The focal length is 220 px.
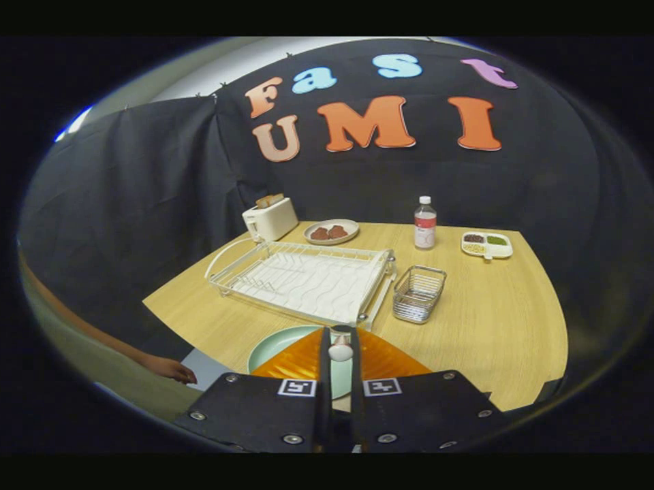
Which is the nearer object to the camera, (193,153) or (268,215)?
(268,215)

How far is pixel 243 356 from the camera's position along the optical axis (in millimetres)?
358

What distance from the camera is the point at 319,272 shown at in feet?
1.879

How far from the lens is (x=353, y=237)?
0.750m

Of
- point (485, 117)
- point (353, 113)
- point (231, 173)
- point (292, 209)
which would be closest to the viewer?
point (485, 117)

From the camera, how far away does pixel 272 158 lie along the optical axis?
921mm

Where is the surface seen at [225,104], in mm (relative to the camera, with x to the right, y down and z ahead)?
(-531, -840, 840)

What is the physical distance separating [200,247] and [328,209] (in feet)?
2.539

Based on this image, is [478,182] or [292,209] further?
[292,209]

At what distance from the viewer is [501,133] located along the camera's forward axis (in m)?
0.448

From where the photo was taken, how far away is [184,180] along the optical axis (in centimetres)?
94.6

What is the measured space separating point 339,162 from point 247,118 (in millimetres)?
542

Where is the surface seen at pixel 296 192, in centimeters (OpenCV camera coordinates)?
(-13.9, -26.7, 96.7)

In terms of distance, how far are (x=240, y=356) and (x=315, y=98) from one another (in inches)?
37.02

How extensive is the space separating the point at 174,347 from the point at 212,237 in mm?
808

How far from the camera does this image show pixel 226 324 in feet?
1.483

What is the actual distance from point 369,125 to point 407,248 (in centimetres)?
49.3

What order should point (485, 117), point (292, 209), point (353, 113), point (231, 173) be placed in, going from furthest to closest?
point (231, 173), point (292, 209), point (353, 113), point (485, 117)

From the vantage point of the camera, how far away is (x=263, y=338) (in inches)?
15.62

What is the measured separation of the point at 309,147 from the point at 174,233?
0.835 meters

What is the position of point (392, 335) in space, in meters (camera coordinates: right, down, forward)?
(0.115, 0.182, 0.352)

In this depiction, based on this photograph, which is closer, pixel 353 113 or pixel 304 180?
pixel 353 113

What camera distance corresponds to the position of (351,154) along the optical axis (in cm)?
74.8
